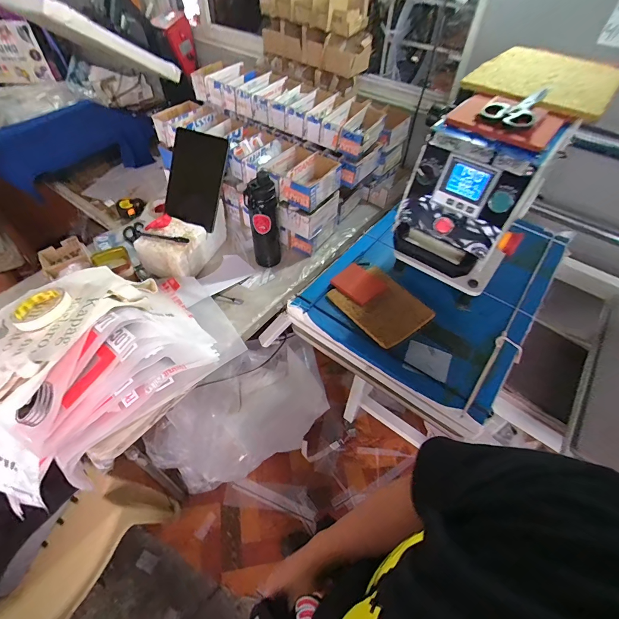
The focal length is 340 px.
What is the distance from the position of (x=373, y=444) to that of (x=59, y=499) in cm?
109.5

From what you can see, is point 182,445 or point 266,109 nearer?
point 266,109

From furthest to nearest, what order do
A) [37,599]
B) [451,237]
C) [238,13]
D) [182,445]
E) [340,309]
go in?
[238,13]
[182,445]
[37,599]
[340,309]
[451,237]

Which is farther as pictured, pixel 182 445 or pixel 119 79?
pixel 119 79

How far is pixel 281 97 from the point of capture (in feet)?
3.212

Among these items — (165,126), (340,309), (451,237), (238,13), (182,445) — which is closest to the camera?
(451,237)

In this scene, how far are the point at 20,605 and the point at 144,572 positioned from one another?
412 mm

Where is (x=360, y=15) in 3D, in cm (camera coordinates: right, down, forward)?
(15.1, -86.8, 100.3)

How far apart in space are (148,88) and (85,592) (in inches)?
83.92

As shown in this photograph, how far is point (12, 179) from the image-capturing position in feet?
3.904

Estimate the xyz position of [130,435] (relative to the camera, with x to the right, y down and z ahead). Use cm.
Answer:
(-37.5, 26.4, 71.5)

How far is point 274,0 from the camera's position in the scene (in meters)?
1.043

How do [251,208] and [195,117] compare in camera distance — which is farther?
[195,117]

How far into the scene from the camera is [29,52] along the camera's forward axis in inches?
66.32

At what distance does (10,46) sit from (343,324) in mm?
2251

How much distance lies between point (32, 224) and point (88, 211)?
1102mm

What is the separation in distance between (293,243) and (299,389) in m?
0.452

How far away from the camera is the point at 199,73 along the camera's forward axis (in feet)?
3.510

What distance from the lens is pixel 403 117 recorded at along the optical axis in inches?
43.41

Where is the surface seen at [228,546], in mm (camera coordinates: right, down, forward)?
(-284, 832, 1193)

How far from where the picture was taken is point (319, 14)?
0.998 m

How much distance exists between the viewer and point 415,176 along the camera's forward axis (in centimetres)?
51.1

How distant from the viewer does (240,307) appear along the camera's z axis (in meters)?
0.917
